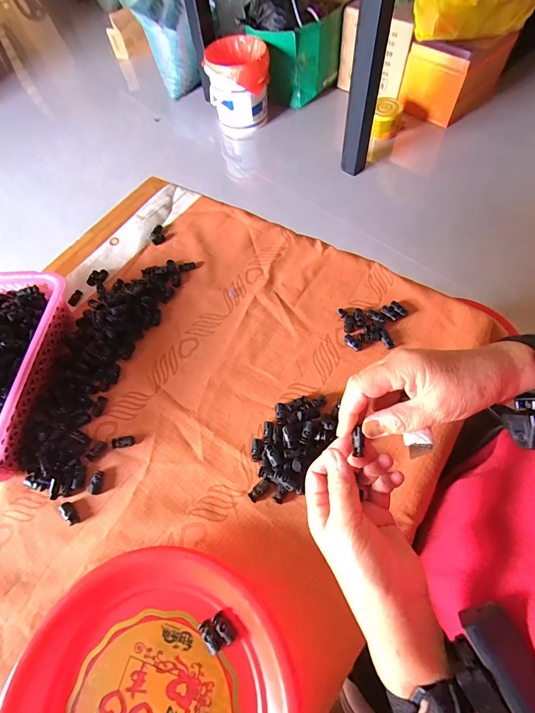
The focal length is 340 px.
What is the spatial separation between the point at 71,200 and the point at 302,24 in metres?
1.181

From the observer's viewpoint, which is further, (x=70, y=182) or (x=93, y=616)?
(x=70, y=182)

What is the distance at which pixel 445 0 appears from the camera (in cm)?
123.4

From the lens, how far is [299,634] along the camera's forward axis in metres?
0.337

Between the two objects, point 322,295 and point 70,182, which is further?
point 70,182

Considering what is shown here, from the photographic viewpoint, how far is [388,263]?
1.234 metres

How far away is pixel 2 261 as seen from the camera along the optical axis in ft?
4.262

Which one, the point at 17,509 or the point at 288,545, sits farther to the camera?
the point at 17,509

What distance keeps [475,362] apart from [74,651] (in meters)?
0.447

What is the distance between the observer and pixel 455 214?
1532 millimetres

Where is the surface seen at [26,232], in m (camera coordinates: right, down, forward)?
(-0.961, -0.495, 1.366)

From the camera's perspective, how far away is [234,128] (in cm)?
155.4

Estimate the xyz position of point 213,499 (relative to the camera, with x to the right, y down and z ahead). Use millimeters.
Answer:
(-64, 168, 402)

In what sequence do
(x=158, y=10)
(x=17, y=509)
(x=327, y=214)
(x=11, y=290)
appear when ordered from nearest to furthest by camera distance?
(x=17, y=509), (x=11, y=290), (x=327, y=214), (x=158, y=10)

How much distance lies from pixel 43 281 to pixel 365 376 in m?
0.478

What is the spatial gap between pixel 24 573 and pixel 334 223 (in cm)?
129.2

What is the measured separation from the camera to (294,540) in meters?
0.379

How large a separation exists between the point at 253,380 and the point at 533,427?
11.97 inches

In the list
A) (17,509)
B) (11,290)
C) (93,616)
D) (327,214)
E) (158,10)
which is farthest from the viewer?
(158,10)

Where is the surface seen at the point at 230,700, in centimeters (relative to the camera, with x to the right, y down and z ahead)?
(-3.3, 30.9, 30.8)

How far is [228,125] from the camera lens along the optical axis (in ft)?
5.066

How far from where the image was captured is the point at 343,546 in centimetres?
25.5

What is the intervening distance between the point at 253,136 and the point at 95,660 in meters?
1.822
